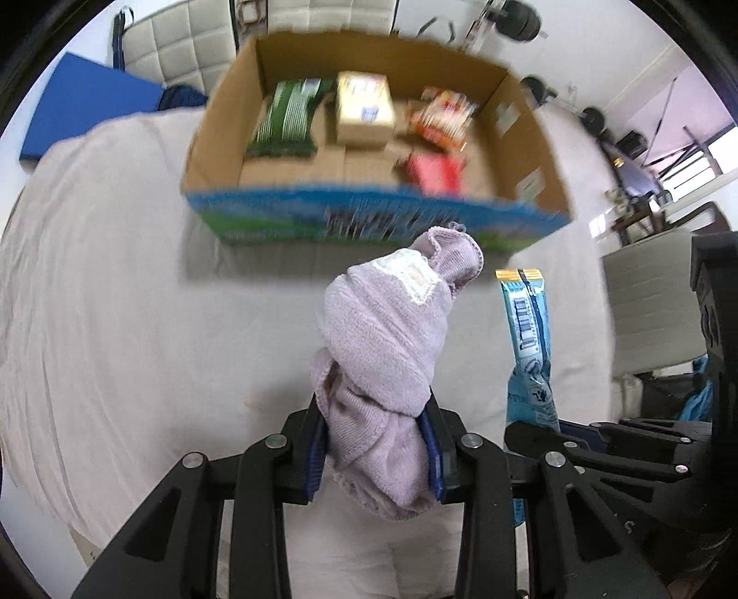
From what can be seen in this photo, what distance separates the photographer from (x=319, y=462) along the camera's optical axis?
0.259 feet

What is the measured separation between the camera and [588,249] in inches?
13.01

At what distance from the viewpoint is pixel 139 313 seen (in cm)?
21.6

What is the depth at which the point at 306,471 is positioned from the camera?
0.07 m

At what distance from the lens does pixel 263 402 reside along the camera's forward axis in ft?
0.74

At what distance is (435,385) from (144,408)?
0.952 ft

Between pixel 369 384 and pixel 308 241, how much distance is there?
19.5 cm

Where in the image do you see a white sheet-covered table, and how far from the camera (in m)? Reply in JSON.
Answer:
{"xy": [138, 323], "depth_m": 0.214}

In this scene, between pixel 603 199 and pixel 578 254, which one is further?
pixel 603 199

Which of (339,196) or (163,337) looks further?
(163,337)

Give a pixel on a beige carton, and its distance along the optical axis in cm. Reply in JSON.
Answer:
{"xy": [365, 108], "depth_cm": 25.0}

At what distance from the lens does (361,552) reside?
19.5 cm

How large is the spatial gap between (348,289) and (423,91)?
0.37 m

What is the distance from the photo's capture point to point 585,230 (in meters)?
0.34

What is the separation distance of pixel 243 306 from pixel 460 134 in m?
0.30

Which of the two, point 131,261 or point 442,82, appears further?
point 442,82

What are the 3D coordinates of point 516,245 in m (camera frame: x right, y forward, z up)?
(0.151, 0.263, 0.067)

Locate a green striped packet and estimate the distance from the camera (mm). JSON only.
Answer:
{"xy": [288, 116], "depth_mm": 240}

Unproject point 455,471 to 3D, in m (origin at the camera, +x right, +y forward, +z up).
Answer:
(0.023, 0.066, -0.044)

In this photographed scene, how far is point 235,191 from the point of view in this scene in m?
0.15
